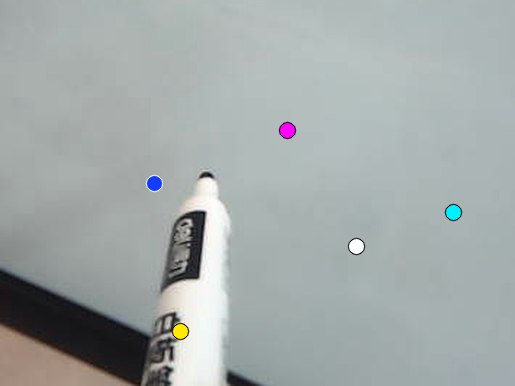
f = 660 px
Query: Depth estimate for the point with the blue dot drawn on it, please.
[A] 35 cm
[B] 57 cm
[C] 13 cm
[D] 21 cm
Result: [A] 35 cm
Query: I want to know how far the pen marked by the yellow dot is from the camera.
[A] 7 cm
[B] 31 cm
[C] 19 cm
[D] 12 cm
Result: [D] 12 cm
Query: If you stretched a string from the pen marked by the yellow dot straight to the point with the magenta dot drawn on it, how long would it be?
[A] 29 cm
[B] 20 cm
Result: [B] 20 cm
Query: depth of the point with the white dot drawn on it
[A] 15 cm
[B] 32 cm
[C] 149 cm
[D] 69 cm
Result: [B] 32 cm
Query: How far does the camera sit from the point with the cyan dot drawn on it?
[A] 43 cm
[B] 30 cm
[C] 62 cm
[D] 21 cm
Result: [B] 30 cm
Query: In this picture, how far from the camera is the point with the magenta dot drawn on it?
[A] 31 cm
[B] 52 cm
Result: [A] 31 cm
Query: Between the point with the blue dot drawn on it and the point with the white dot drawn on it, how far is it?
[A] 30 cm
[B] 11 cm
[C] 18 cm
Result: [B] 11 cm
